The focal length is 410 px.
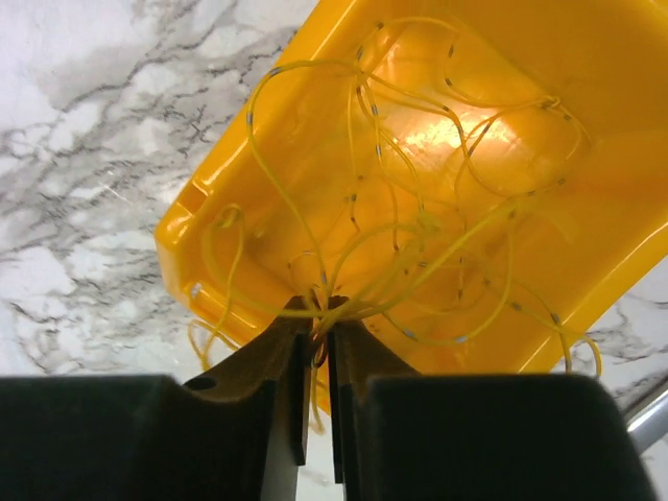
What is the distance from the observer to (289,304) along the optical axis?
0.134m

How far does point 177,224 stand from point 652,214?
0.446 ft

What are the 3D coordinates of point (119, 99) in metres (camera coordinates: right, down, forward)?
(-0.105, -0.074, 0.195)

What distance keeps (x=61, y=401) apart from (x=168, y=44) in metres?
0.198

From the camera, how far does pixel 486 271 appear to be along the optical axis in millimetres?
181

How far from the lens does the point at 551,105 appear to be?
17.4 centimetres

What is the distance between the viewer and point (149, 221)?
205 mm

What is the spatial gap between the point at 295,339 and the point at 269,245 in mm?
92

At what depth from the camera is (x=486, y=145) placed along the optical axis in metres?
0.182

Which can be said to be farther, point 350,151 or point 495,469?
point 350,151

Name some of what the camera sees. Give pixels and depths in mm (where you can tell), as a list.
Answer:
- yellow cables [418, 231]
- bin [585, 63]: 138 mm

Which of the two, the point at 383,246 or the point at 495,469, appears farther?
the point at 383,246

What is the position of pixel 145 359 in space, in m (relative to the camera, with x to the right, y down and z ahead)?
(-0.103, 0.058, 0.219)

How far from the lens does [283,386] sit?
0.081 m

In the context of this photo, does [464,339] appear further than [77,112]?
No

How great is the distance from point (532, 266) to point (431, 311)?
54mm

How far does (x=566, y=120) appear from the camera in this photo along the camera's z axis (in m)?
0.175

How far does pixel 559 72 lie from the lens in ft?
0.505
